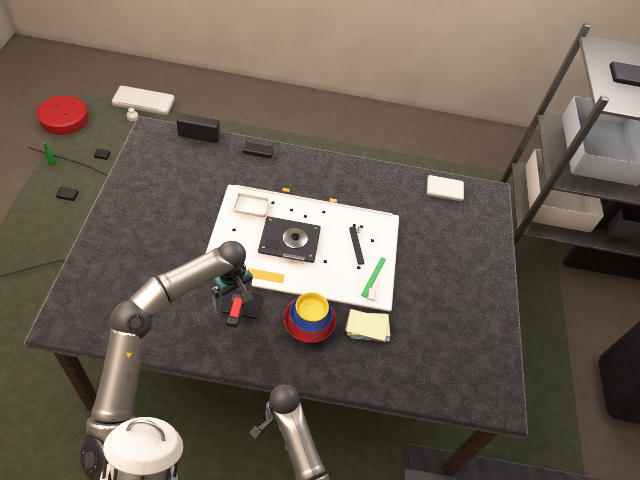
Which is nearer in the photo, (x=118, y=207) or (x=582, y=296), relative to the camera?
(x=118, y=207)

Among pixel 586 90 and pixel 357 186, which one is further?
pixel 586 90

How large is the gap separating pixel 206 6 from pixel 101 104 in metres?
0.894

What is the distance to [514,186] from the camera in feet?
10.126

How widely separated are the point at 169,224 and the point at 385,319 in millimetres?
908

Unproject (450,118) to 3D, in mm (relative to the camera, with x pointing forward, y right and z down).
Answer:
(3923, 883, -822)

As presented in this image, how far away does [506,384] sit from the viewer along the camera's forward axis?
2.010m

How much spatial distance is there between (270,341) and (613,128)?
201.5 cm

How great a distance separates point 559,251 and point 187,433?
225.3 centimetres

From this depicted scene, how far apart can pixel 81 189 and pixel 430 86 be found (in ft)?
7.391

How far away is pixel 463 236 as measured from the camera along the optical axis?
2.384m

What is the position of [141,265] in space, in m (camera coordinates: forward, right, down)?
(2.134, -0.657, 0.094)

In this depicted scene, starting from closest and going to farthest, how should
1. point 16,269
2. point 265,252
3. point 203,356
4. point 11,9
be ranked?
point 203,356 → point 265,252 → point 16,269 → point 11,9

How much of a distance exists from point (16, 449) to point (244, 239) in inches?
50.92

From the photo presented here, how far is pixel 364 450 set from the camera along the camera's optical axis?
2531mm

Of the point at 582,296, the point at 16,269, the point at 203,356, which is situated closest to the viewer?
the point at 203,356

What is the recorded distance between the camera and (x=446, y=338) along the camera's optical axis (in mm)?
2092

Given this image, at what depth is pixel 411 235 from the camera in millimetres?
2357

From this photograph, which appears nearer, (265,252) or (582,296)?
(265,252)

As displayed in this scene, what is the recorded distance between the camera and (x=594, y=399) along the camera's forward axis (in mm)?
2803

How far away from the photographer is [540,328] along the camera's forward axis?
3001 mm

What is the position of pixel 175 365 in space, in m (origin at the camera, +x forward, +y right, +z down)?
(1.920, -0.478, 0.415)

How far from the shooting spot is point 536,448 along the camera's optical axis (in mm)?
2620
